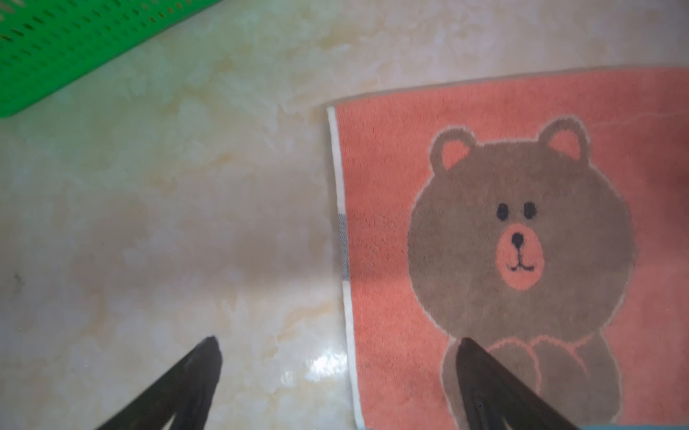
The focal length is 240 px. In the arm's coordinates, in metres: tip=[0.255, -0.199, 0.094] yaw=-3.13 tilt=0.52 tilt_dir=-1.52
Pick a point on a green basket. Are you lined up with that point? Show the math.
Green basket: at (61, 38)
Going straight down, the gripper lands at: (336, 293)
Error right in the image ≈ -0.179 m
Error up in the image ≈ 0.163 m
Image right, in the arm's axes = (cos(yaw), sin(yaw)) = (cos(-3.13), sin(-3.13)) = (-1.000, -0.012)
Image up, in the arm's axes = (-sin(yaw), cos(yaw)) = (0.012, -1.000)
Move = error right × image right + error up × image up = -0.179 × (-1.000, -0.012) + 0.163 × (0.012, -1.000) = (0.181, -0.161) m
New position = tip + move = (0.255, -0.199) + (0.181, -0.161) = (0.436, -0.360) m
Length of the move = √(0.181² + (-0.161)²) = 0.242 m
Lined up (within 0.02 m)? 0.242 ≥ 0.02, so no
